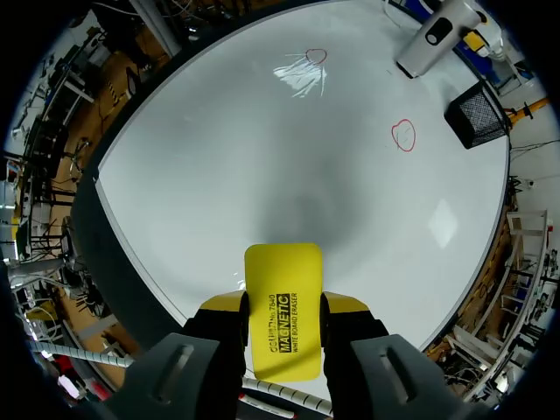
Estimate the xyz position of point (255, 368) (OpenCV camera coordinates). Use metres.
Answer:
(-0.019, 0.102, 0.089)

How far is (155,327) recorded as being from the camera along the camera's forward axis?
0.177m

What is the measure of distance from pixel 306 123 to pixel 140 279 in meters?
0.283

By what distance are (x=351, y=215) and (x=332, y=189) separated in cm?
3.3

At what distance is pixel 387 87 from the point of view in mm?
180

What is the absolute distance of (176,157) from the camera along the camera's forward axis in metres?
0.182

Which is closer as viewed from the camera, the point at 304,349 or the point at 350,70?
the point at 304,349

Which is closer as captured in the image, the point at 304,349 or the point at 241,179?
the point at 304,349

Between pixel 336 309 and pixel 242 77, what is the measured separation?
0.257 metres

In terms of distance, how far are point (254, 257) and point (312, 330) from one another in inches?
2.27

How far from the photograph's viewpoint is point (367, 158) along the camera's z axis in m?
0.178

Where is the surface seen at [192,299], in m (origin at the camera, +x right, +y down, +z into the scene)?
(-0.106, 0.099, 0.177)

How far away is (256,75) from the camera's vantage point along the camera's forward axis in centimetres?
18.4

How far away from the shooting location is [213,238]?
0.586ft

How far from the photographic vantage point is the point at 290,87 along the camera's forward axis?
0.598ft

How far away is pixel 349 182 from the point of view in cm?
17.8

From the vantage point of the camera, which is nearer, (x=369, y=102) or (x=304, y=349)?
(x=304, y=349)

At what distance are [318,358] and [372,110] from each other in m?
0.249

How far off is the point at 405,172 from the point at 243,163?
18.2 cm

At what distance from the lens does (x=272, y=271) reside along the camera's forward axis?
102mm

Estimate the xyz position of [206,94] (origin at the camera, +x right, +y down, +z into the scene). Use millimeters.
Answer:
(-99, -152, 184)
